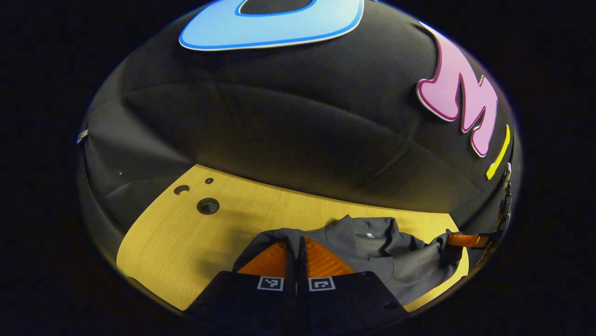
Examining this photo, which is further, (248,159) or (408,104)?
(248,159)

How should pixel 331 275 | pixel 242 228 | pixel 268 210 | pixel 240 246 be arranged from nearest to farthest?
pixel 331 275 < pixel 240 246 < pixel 242 228 < pixel 268 210

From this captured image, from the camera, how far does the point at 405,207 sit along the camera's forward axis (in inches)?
14.78

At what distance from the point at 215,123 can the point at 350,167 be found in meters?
0.269

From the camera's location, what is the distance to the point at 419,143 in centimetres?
19.9

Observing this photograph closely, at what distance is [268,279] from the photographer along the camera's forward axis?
0.200 ft

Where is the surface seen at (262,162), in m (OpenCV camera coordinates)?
(-0.073, -0.021, 0.297)

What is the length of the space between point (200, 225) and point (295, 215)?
0.211 meters

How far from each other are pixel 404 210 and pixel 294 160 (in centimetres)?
42.2

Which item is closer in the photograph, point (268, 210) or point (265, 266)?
point (265, 266)

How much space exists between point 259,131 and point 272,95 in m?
0.075

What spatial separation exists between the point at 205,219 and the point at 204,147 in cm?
17.8

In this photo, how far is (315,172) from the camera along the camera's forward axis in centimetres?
30.0

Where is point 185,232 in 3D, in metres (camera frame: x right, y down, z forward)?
(-0.221, 0.135, 0.207)

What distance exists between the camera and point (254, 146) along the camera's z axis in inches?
10.41

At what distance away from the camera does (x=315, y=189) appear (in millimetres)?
354

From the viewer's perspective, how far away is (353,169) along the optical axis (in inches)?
10.83

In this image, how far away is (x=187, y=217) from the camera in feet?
0.781

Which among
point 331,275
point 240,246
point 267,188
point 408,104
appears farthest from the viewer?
point 267,188

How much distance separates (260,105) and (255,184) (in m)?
0.242

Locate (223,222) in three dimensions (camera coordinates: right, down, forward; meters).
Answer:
(-0.153, 0.118, 0.262)

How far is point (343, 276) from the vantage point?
0.206 feet
